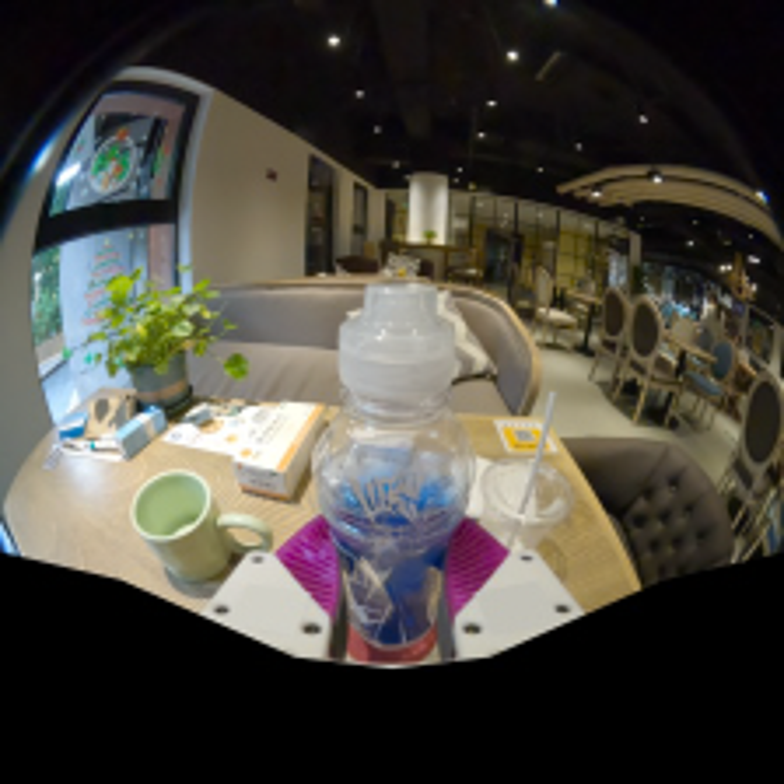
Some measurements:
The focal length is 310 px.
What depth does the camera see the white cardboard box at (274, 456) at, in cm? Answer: 35 centimetres
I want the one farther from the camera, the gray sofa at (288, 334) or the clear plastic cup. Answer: the gray sofa
